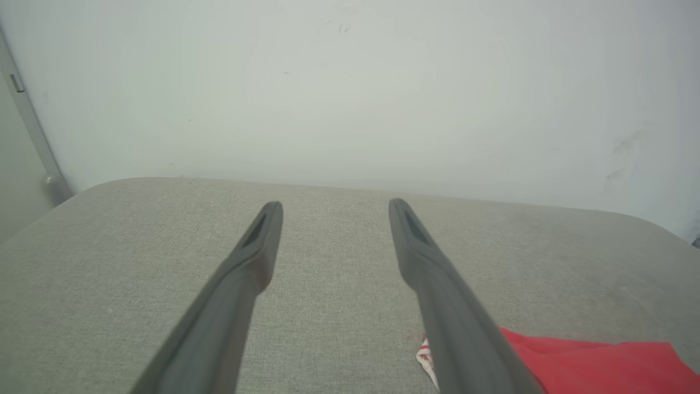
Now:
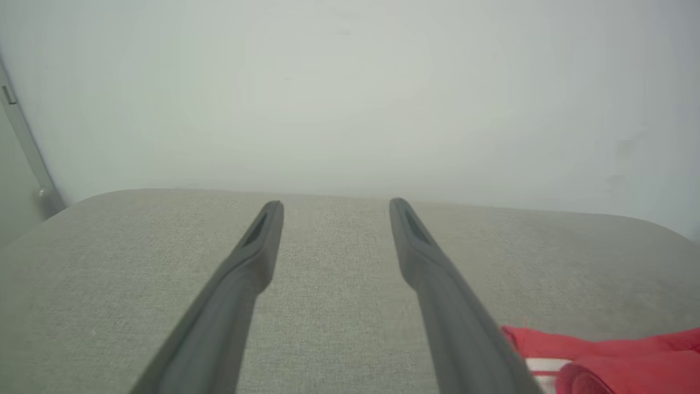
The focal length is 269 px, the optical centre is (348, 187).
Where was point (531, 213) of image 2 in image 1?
[525, 207]
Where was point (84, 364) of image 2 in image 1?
[102, 338]
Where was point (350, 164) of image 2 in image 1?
[351, 156]
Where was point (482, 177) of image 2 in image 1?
[479, 171]
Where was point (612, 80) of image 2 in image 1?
[610, 78]
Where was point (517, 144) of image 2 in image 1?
[515, 139]
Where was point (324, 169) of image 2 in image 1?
[324, 161]
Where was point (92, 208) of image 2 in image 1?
[101, 195]
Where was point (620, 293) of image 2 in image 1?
[604, 284]
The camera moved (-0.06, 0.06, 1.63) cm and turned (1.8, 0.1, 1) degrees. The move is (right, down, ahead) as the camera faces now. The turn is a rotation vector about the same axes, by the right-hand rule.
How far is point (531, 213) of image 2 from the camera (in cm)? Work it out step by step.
In image 1: (525, 207)
Lens distortion: small
With the camera's turn undone = (525, 207) rotated by (-1.8, -0.1, -1) degrees = (525, 212)
Disparity in x = 525 - 531 = -6 px, too small to triangulate
Depth: about 47.2 cm
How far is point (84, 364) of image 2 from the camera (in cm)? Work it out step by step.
In image 1: (102, 338)
Lens distortion: too large to triangulate
Depth: about 18.8 cm
